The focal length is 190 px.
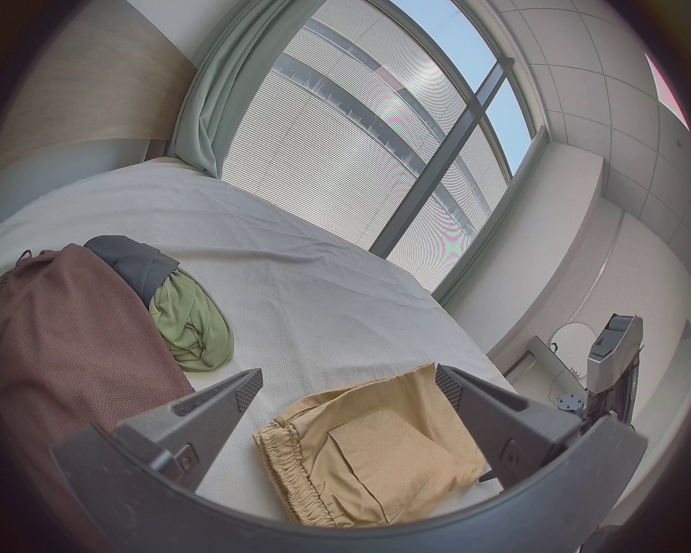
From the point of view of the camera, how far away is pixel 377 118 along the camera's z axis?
97.7cm

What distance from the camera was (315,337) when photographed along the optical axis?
33.6 centimetres

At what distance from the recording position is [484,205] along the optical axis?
1.591 metres

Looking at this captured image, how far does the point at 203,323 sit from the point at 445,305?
222.3 centimetres

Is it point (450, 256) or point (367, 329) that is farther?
point (450, 256)

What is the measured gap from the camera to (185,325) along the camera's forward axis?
17.2 centimetres

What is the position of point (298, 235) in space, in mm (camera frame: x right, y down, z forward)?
(-197, -173, 763)

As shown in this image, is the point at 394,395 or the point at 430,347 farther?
the point at 430,347

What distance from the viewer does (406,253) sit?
159.5 cm

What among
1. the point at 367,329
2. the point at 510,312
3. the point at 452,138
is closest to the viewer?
the point at 367,329

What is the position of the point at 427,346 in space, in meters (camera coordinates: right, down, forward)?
(0.275, 0.231, 0.570)

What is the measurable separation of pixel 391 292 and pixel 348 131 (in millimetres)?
997

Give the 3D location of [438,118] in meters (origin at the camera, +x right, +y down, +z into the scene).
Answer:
(0.733, -1.244, 1.092)

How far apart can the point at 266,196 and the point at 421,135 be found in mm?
1209

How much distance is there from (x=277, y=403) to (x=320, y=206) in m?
1.182

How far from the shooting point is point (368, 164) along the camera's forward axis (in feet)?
3.755

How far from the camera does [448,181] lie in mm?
1340

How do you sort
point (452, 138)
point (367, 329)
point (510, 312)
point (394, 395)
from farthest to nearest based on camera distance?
point (510, 312) > point (452, 138) > point (367, 329) > point (394, 395)

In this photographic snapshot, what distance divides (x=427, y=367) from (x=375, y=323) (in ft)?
0.591

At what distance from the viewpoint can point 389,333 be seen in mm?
502

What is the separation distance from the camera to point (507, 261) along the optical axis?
1.542 m

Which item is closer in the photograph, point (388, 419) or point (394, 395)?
point (388, 419)

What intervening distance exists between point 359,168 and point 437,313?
3.445ft
